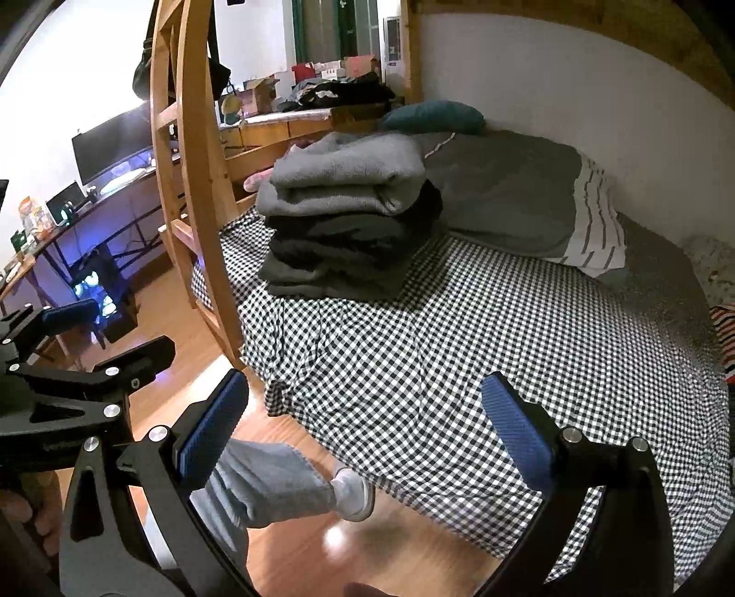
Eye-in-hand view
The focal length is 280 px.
How far back from the lens is the wooden bunk ladder at (193, 184), in cm? Return JSON. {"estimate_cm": 35.0}
How far back from the lens is the checkered bed at (483, 349), in cm? Return JSON. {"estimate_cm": 41.5}
Tell me the distance from the viewpoint to the point at (326, 256). Measure in cm. Return JSON. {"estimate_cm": 43.2}
How much is the distance from the wooden bunk ladder at (193, 184) to the point at (551, 318), in cm? Return JSON. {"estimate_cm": 65.8}
How far into the scene is the point at (395, 137), counting from the camera, in cm? Return JSON. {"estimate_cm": 40.5}
What's the depth of the point at (150, 206) in this frame, in cm? Return JSON. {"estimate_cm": 122.9}
Does the point at (587, 247) appear closer to the camera than the point at (551, 318) in this picture? Return JSON. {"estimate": false}
